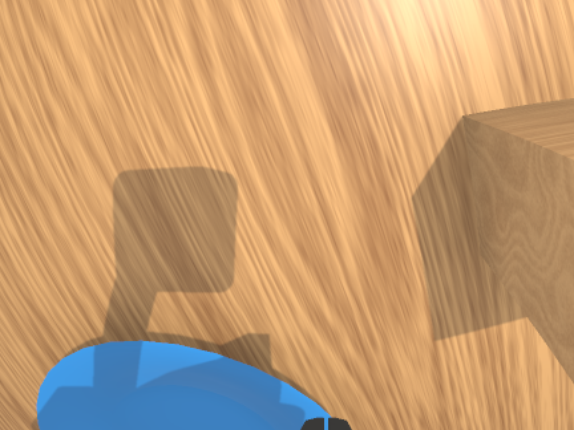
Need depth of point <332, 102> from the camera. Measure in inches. 6 inches
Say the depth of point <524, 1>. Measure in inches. 5 inches
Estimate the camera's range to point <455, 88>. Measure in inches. 6 inches
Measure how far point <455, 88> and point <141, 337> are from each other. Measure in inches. 7 inches
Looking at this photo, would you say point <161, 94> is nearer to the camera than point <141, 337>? yep
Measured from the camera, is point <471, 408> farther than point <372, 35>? yep
